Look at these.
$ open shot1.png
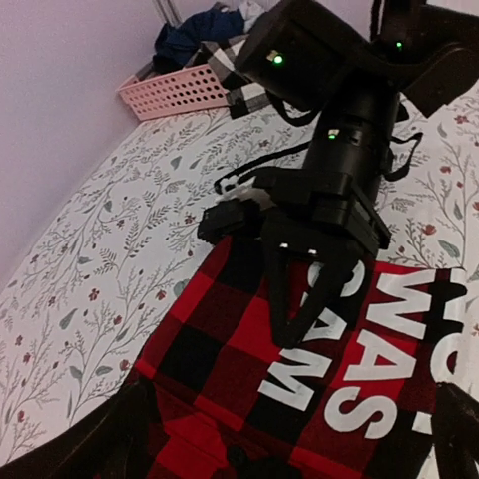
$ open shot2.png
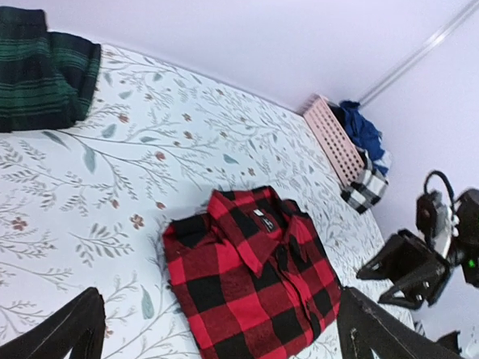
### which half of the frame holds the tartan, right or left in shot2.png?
Left.

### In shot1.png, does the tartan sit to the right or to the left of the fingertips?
Right.

